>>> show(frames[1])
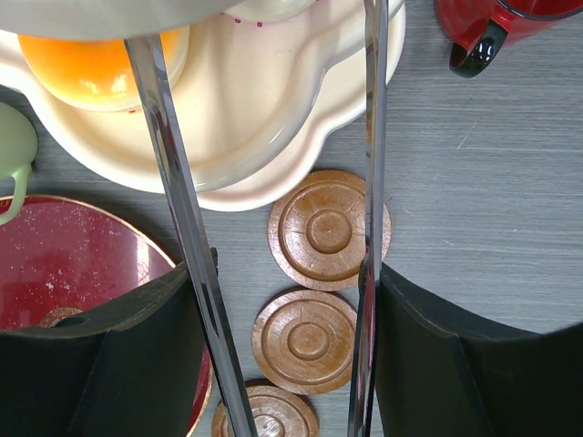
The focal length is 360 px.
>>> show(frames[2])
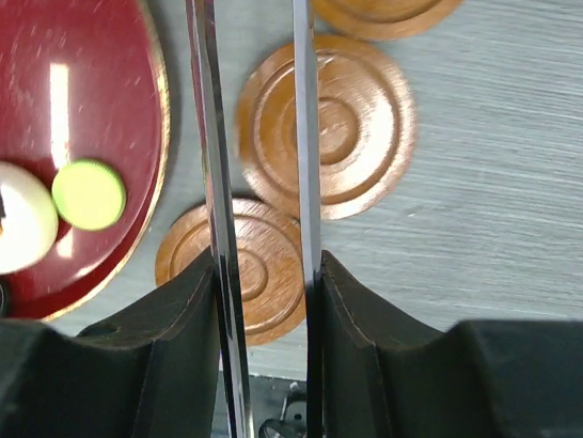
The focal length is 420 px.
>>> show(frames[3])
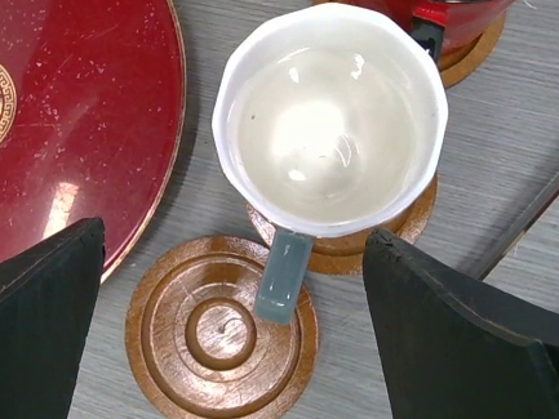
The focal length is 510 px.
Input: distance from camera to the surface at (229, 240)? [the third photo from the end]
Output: 13.1 inches
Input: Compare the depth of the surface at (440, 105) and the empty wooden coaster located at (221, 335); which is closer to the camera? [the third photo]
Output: The surface at (440, 105)
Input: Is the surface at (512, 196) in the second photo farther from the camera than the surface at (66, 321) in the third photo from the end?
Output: Yes
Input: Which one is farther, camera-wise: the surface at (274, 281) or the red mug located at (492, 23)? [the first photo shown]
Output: The surface at (274, 281)
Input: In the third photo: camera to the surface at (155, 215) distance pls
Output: 11.8 inches
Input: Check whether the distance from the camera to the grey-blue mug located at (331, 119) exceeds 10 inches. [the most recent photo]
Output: No
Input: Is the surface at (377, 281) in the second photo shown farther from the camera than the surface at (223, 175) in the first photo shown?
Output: Yes
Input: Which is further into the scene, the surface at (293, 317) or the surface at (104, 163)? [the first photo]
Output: The surface at (293, 317)
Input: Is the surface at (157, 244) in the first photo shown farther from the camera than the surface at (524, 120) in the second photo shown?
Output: Yes
